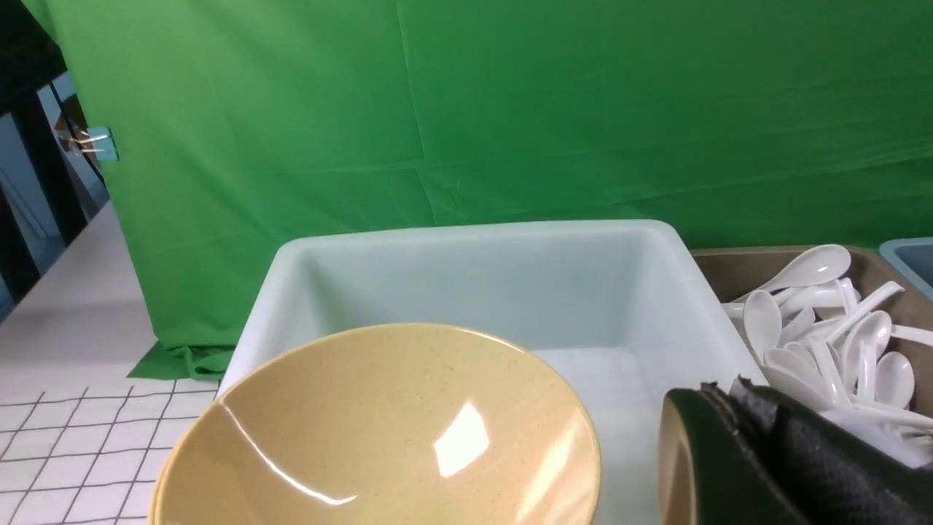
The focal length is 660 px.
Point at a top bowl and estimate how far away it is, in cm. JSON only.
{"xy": [406, 424], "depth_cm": 42.2}
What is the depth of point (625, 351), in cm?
71.1
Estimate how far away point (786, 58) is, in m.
0.637
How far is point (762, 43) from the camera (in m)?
0.629
